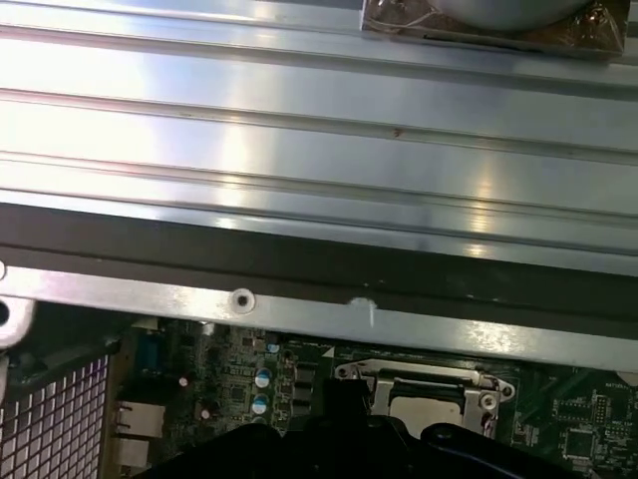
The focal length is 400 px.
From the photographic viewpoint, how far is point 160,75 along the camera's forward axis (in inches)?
9.53

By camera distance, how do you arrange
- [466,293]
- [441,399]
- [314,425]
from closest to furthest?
[466,293] < [314,425] < [441,399]

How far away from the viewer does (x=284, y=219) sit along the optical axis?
0.256m

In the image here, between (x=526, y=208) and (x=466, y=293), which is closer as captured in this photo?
(x=466, y=293)

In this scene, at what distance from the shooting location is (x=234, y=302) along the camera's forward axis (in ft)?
0.254

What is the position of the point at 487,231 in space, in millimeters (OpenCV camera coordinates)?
(110, -9, 254)

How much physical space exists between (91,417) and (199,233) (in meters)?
0.159

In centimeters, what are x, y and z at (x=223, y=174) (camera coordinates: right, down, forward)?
(-6.0, -4.5, 25.3)

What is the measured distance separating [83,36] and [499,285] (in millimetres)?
283

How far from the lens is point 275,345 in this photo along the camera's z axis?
0.723 ft

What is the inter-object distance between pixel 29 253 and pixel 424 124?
230 millimetres

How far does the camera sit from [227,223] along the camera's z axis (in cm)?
25.2

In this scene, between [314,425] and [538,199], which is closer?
[314,425]

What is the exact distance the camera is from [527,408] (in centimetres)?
22.7

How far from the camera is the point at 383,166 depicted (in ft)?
0.838

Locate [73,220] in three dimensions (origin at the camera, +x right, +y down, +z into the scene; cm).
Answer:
(-4.8, -0.5, 7.8)

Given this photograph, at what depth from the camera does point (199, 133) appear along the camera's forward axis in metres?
0.250

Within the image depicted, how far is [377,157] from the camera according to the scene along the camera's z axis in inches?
10.05

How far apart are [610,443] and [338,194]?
21.7cm

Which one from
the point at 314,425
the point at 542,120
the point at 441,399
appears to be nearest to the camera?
the point at 314,425

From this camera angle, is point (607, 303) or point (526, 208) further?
point (526, 208)

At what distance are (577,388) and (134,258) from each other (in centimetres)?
25.2
